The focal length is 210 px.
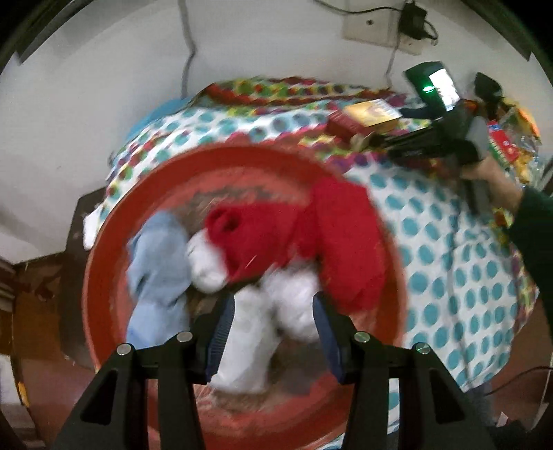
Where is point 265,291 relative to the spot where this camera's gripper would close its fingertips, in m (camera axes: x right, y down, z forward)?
(-0.005, 0.005, 0.026)

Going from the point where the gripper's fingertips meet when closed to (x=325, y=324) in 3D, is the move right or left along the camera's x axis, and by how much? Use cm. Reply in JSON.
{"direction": "right", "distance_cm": 2.5}

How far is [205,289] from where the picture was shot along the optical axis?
0.15m

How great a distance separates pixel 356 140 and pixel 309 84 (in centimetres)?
17.2

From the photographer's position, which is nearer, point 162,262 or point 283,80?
point 162,262

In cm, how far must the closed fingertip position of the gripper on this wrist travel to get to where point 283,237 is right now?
4.4

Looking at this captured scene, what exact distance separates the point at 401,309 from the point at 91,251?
1.050 ft

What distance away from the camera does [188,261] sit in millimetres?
160

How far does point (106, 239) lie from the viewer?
0.20 metres

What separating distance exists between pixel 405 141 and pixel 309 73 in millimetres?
232

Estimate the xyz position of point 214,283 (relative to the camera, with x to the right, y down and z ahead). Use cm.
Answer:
(-4.3, 3.3, 15.1)

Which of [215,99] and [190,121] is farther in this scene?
[215,99]

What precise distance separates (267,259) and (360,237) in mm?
72

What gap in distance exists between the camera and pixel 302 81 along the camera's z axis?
0.31 meters

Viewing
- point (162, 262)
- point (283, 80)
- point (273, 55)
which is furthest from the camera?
point (283, 80)

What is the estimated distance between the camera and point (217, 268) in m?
0.15

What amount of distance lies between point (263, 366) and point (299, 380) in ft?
0.16

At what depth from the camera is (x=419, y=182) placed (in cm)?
23.5

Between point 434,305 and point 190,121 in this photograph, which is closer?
point 434,305

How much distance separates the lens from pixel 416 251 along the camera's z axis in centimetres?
19.9

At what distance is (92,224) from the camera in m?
0.41

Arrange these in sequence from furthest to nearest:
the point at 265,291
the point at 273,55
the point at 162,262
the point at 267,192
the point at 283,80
the point at 283,80
the point at 273,55
the point at 267,192
the point at 265,291
the point at 162,262

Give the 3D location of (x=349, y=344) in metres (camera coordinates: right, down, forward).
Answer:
(0.030, 0.041, 0.071)

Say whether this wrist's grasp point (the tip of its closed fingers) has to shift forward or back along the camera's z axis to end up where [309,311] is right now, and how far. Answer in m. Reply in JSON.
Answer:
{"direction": "forward", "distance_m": 0.023}

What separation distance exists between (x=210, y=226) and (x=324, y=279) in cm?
10.3

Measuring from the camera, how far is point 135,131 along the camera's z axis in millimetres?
286

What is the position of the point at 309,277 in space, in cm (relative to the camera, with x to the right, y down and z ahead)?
(3.0, 3.1, 16.8)
